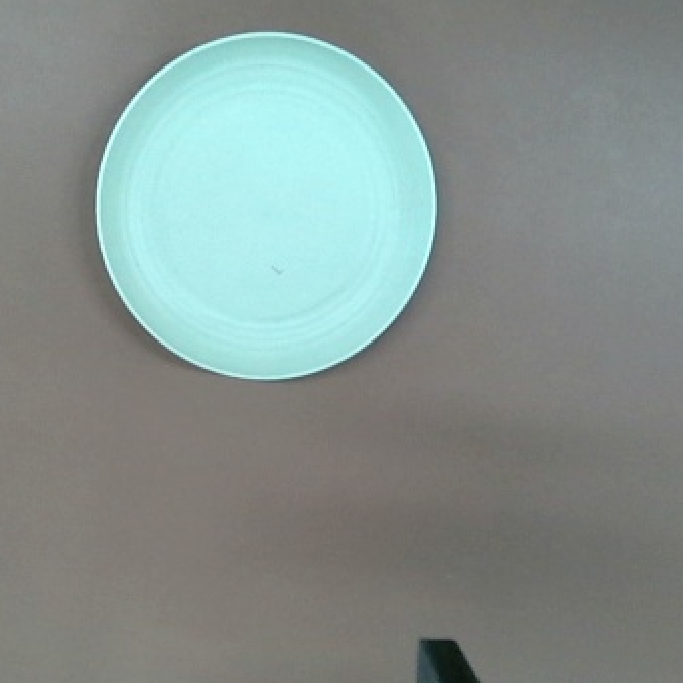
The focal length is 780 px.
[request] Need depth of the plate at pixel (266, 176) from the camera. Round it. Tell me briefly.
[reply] The plate at pixel (266, 176) appears at a camera distance of 53 centimeters.
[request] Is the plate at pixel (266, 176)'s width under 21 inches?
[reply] Yes.
